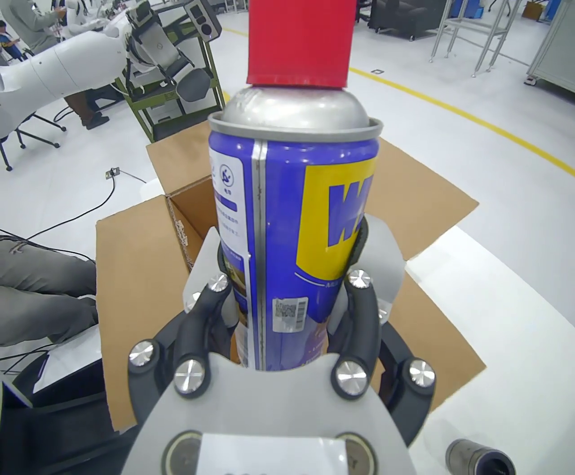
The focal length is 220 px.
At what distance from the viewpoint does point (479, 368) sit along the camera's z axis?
7.23 inches

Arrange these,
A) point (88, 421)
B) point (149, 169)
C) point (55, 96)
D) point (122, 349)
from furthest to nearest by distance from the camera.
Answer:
point (149, 169) > point (88, 421) > point (55, 96) > point (122, 349)

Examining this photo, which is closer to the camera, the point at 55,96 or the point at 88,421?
the point at 55,96

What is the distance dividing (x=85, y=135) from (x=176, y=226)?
2885 mm

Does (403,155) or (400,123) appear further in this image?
(400,123)

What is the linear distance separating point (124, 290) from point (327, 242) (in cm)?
29.8

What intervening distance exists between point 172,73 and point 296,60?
38.9cm

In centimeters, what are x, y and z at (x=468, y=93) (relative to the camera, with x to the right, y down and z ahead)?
(195.5, -141.6, 200.6)

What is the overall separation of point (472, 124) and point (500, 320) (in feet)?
7.151

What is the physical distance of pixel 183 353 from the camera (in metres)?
0.063

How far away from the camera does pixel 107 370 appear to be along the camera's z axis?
0.214m

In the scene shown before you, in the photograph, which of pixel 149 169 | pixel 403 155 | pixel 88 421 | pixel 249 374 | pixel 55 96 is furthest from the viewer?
pixel 149 169

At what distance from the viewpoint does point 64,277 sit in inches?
25.96

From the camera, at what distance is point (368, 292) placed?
0.249 feet

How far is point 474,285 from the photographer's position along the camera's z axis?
1.204 ft

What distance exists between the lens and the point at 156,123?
1821mm

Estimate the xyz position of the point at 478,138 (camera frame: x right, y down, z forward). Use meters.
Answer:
(1.609, -0.746, 1.597)

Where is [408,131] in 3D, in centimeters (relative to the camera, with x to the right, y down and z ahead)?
(108.2, -83.8, 173.9)

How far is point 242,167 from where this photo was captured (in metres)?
0.064

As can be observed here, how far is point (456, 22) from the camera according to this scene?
2233 mm

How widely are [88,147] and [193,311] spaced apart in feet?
9.293

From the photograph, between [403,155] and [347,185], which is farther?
[403,155]

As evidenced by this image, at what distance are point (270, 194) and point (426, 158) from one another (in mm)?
1897
